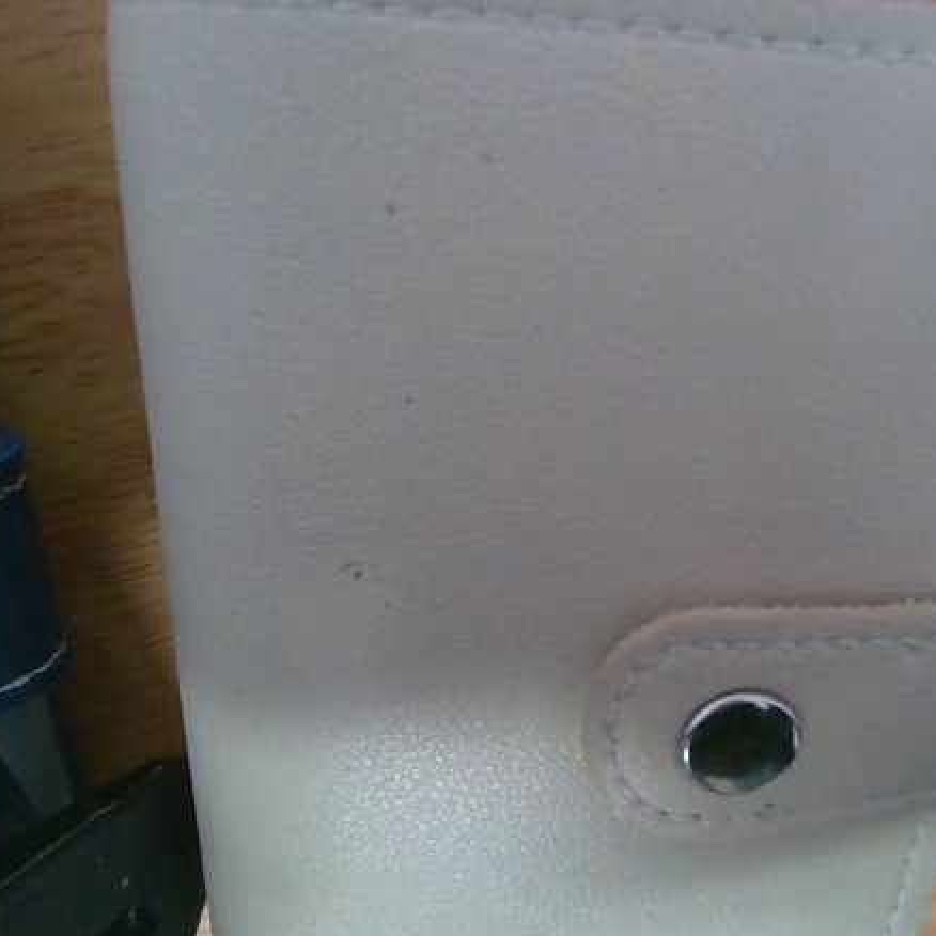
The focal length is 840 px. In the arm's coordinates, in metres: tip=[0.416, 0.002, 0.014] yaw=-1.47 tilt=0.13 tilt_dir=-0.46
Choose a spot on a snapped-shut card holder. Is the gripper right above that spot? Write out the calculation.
Snapped-shut card holder: pixel (548, 385)
Where the gripper would land: (589, 804)
Error right in the picture ≈ -0.005 m
Error up in the picture ≈ 0.053 m
Picture right, in the arm's axes = (cos(yaw), sin(yaw)) = (cos(-1.47), sin(-1.47)) = (0.101, -0.995)
Picture up, in the arm's axes = (-sin(yaw), cos(yaw)) = (0.995, 0.101)
Move = error right × picture right + error up × picture up = -0.005 × (0.101, -0.995) + 0.053 × (0.995, 0.101) = (0.052, 0.010) m
New position = tip + move = (0.416, 0.002) + (0.052, 0.010) = (0.468, 0.012) m
Length of the move = √(0.052² + 0.010²) = 0.053 m
Lined up (within 0.02 m)? 0.053 ≥ 0.02, so no
